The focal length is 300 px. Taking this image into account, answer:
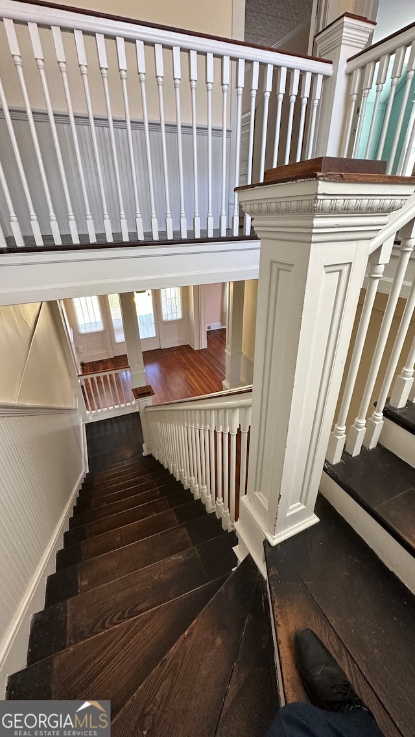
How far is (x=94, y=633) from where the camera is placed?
1.21 m

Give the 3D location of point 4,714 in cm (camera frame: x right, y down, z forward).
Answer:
(-62, 105, 91)

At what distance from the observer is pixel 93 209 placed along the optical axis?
7.79ft

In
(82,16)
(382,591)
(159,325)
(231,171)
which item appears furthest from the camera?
(159,325)

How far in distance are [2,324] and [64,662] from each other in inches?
67.4

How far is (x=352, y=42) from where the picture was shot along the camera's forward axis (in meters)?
1.57

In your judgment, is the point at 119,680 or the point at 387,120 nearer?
the point at 119,680

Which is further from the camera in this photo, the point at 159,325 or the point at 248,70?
the point at 159,325

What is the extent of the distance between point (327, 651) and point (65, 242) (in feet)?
6.05

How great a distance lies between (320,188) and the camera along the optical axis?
512mm

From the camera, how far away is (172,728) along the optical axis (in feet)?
2.33

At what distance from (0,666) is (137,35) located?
256 cm

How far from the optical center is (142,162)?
2.34m

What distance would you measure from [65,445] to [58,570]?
4.16 ft

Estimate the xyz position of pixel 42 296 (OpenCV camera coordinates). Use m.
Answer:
(-0.81, -0.36, 1.48)

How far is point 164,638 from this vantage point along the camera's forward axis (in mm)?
1048

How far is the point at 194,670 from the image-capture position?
0.79 meters

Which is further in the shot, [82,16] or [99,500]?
[99,500]

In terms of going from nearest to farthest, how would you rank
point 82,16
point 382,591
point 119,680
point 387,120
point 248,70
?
1. point 382,591
2. point 119,680
3. point 82,16
4. point 387,120
5. point 248,70

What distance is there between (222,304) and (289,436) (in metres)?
7.09

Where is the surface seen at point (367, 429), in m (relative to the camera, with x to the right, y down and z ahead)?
(0.57, 0.22, 1.06)

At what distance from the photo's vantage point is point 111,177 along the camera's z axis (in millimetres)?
2334

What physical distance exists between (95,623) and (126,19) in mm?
2541
